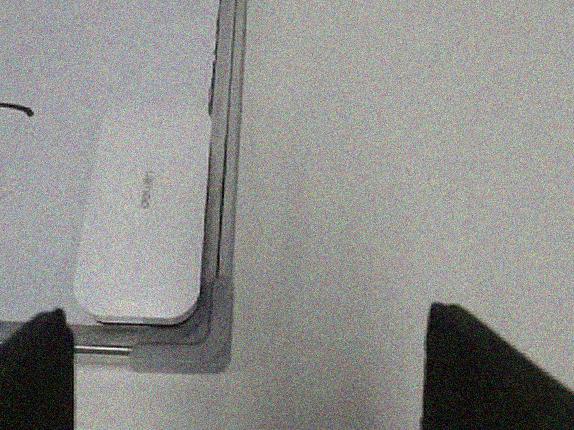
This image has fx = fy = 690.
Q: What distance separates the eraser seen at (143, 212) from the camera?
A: 13.9 inches.
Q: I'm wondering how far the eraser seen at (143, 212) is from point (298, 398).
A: 4.8 inches.
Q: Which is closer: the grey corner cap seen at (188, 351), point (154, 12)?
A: The grey corner cap seen at (188, 351).
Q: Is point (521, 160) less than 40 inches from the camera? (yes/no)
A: Yes.
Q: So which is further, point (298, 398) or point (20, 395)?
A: Point (298, 398).
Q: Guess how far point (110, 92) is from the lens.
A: 16.7 inches.
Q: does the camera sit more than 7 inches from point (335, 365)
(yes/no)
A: Yes.
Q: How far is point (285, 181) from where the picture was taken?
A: 16.3 inches.
